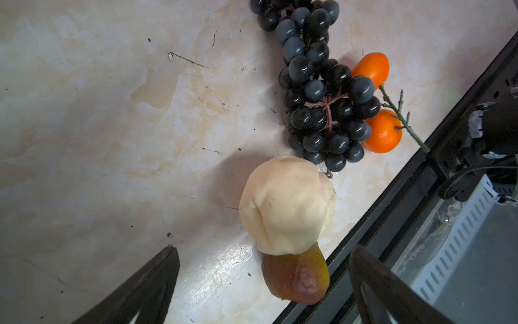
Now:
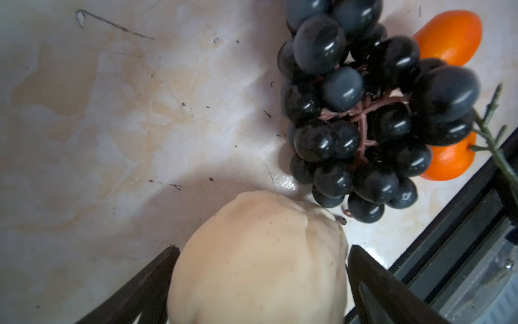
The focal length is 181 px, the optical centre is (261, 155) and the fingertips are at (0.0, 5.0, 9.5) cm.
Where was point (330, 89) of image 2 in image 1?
[308, 90]
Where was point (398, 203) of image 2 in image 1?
[353, 157]
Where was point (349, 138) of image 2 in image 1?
[320, 118]
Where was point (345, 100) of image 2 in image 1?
[316, 95]
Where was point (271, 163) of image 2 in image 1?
[276, 141]
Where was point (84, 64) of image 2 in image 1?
[170, 80]
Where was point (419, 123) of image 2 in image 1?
[356, 108]
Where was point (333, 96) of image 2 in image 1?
[309, 94]
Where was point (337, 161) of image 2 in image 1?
[315, 131]
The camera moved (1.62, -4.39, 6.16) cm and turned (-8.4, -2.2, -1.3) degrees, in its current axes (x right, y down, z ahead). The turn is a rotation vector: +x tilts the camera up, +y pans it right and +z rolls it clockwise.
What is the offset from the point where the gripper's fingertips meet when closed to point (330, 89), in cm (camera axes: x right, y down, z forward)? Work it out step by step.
In image 1: (308, 90)
Lens distortion: small, but non-square pixels can throw off triangulation
Depth ≈ 7.6 cm
Right of the camera ≈ 2.9 cm
Down from the camera ≈ -2.6 cm
From the fingertips = (right, down, depth) - fingertips = (2.9, -2.6, 7.6) - (0.0, 5.0, 9.5) = (2.9, -7.6, -1.9) cm
Is that point where the fingertips would close? no
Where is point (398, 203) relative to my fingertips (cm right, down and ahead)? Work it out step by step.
In image 1: (353, 157)
Lens distortion: small
Corrected for the turn = (353, 157) rotated by (8.4, 2.2, 1.3) degrees = (363, 132)
Shift in y = 132 - 203 = -71 px
Pixels from centre = 132 - 155 = -23 px
Depth = (focal length × move down - pixels from centre × move ahead) / shift = (181 × (-4.39) - (-23) × 6.16) / (-71) = (-794.59 - (-141.68)) / (-71) = -652.91 / (-71) = 9.2 cm
Right of the camera ≈ 6.9 cm
Down from the camera ≈ 2.3 cm
From the fingertips = (right, down, depth) - fingertips = (6.9, 2.3, 9.2) - (0.0, 5.0, 9.5) = (6.9, -2.7, -0.3) cm
Is that point where the fingertips would close? no
